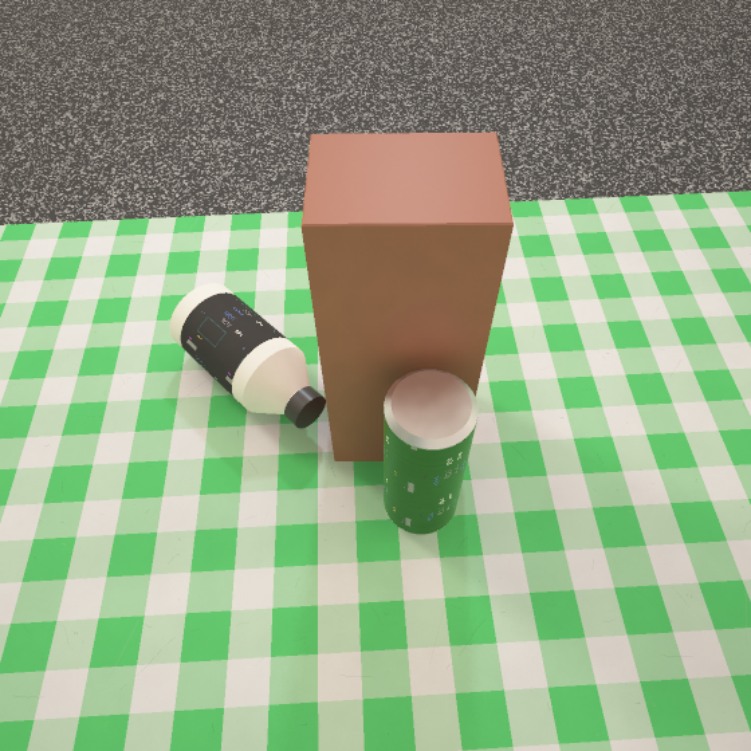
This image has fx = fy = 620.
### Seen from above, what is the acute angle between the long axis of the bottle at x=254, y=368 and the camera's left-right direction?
45 deg

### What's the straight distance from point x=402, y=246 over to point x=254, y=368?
19.8 cm

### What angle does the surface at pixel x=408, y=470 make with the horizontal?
90 deg

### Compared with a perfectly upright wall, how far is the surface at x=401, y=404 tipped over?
90 deg

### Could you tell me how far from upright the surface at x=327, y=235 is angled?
0 deg

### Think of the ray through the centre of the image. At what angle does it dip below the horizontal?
55 deg

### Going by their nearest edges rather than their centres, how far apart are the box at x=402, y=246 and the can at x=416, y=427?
0.6 cm

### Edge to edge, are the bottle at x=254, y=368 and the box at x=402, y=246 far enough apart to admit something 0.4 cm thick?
yes

